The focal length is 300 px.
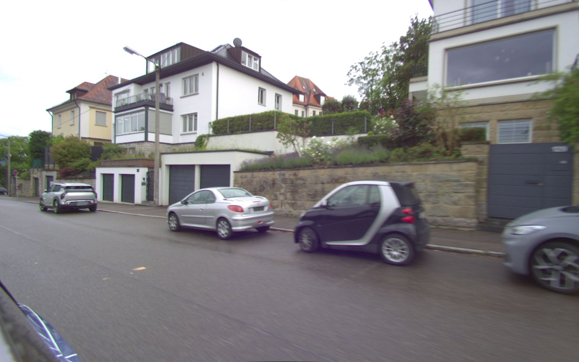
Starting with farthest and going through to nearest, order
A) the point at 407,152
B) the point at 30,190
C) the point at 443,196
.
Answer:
the point at 30,190 > the point at 407,152 > the point at 443,196

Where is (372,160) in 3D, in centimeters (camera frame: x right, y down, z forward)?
(298, -66, 1020)

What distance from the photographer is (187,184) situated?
1697cm

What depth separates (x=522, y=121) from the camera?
11.6m

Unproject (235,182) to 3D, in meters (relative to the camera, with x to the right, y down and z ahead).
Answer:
(-2.29, 0.09, 13.94)

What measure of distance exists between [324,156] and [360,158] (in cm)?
224

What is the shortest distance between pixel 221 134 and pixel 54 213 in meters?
9.94

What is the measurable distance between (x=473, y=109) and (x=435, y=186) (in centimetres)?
573

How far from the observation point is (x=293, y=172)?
1195 centimetres

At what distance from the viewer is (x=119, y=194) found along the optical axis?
21649 mm

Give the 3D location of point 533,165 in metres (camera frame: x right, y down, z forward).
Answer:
(6.39, -0.37, 7.73)

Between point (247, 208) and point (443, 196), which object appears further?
point (443, 196)

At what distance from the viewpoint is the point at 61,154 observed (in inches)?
1111

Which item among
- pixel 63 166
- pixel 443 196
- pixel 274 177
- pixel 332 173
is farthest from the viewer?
pixel 63 166

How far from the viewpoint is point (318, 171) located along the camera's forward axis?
1127cm

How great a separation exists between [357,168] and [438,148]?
2565 mm

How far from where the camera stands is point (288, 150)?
687 inches

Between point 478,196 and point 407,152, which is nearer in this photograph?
point 478,196

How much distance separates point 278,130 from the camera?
1463cm

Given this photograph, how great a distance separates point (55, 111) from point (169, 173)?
1470 inches

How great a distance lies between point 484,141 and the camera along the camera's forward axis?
825cm

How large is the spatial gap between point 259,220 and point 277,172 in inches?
179
